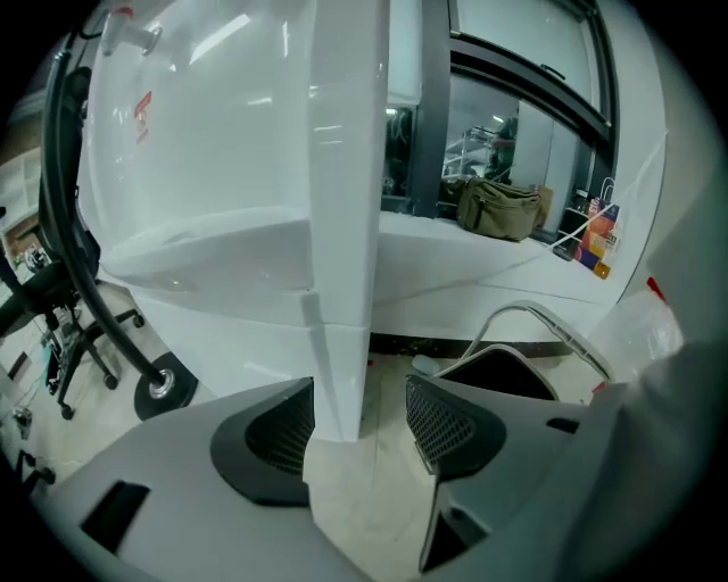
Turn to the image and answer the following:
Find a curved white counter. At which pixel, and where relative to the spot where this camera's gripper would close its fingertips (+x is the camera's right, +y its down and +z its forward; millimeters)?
(512, 283), offset (380, -75, 252)

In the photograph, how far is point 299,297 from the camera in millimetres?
82

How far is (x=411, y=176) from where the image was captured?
0.492 metres

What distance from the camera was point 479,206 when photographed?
378 millimetres

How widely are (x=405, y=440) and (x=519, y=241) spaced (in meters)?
0.645

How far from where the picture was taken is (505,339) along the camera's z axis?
0.457 meters

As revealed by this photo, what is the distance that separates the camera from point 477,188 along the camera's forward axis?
1.192 feet

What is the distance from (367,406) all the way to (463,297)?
1.229 ft

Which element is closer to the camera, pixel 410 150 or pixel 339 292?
pixel 339 292

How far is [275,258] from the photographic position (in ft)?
0.230

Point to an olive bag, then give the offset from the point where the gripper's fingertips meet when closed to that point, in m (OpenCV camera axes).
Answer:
[501,210], offset (0.358, -0.269, 0.247)

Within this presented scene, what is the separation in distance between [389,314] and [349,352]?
1.162 feet

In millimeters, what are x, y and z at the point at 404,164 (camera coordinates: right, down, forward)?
(146, -447, 510)

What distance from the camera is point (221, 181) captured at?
2.88 inches

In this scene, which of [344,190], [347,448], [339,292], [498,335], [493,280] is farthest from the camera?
[498,335]

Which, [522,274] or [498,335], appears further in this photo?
[498,335]

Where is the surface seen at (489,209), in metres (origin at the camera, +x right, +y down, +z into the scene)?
(0.335, -0.218, 0.367)

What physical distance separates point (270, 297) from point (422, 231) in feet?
1.235

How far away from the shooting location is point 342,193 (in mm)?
54

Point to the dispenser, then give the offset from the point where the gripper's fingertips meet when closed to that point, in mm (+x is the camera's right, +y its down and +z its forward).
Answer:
[341,227], offset (-16, -78, -48)
